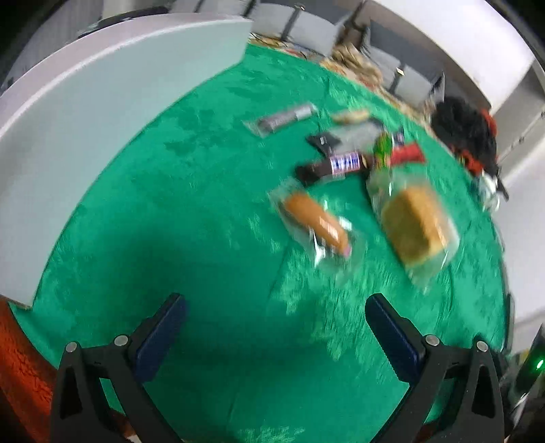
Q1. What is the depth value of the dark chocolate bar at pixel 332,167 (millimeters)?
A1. 182 mm

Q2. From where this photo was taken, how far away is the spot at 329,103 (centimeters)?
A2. 30.3 cm

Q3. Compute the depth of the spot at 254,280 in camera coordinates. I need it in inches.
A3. 5.3 in

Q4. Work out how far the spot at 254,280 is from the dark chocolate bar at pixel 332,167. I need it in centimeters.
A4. 12.3 cm

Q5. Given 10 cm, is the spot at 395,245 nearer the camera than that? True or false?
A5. False

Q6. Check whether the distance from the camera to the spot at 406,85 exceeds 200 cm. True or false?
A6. False

